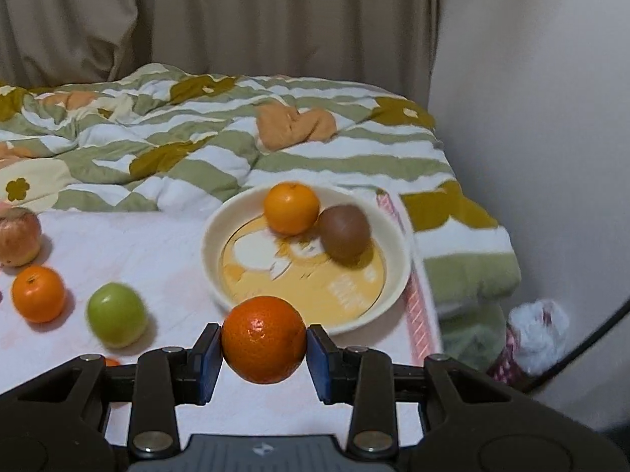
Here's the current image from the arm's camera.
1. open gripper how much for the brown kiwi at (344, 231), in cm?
5.1
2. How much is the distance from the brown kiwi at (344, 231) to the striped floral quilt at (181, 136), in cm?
70.1
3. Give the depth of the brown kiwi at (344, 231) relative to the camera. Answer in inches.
13.8
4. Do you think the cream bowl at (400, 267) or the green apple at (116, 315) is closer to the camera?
green apple
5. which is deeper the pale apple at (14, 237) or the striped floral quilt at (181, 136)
striped floral quilt
